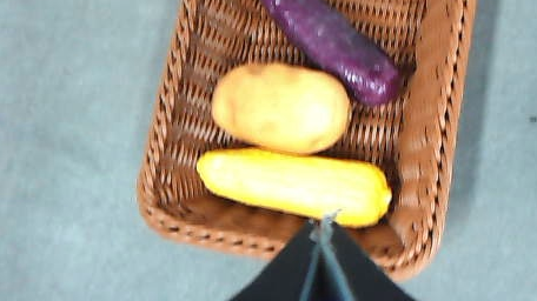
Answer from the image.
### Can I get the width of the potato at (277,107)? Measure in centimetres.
5.4 centimetres

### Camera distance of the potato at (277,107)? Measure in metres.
0.329 metres

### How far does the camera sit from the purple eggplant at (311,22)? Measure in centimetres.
35.8 centimetres

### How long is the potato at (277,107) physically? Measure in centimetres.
8.9 centimetres

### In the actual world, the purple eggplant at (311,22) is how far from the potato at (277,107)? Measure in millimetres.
68 millimetres

